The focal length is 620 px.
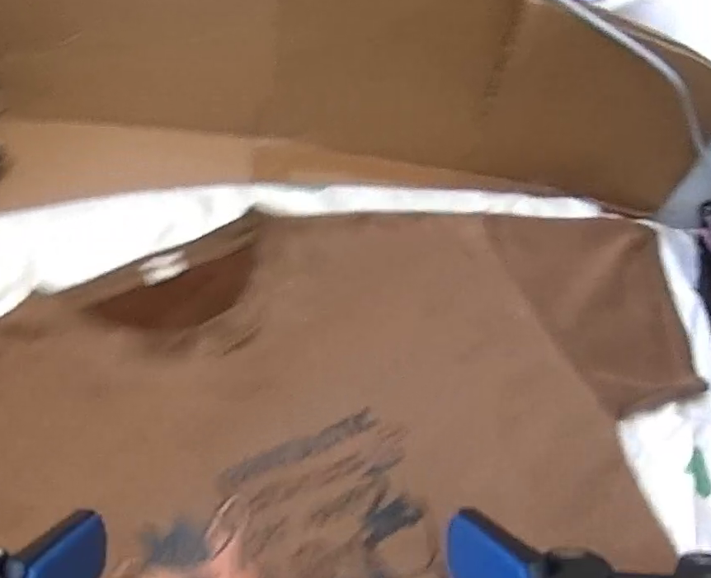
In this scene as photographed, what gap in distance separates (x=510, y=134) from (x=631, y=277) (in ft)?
0.593

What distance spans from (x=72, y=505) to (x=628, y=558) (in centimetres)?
40.5

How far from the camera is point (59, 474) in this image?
14.20 inches

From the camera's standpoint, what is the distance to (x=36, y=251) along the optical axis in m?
0.462

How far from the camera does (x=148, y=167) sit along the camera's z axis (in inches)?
22.37

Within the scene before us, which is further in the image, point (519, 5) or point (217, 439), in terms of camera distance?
point (519, 5)

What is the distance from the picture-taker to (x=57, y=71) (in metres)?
0.545

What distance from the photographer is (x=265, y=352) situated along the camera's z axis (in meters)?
0.442

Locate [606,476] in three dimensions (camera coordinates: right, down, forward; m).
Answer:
(0.202, 0.140, 0.436)

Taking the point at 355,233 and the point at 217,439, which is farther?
the point at 355,233

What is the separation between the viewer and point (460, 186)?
611mm

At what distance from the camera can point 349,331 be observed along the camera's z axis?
46.9 cm

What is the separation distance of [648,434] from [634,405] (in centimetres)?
2.8

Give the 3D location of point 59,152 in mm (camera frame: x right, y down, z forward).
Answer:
(-298, -150, 566)

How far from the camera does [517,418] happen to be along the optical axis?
45.3cm

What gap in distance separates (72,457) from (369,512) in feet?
0.680

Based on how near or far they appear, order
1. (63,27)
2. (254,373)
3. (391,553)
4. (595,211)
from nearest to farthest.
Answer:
1. (391,553)
2. (254,373)
3. (63,27)
4. (595,211)

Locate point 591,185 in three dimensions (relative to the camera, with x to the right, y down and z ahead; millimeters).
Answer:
(256, -117, 619)

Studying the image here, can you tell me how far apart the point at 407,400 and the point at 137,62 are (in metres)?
0.404

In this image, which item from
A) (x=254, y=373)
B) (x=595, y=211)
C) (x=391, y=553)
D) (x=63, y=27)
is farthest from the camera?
(x=595, y=211)

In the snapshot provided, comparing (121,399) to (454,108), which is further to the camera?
(454,108)

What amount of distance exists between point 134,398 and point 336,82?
341 millimetres

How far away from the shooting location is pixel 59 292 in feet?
1.424
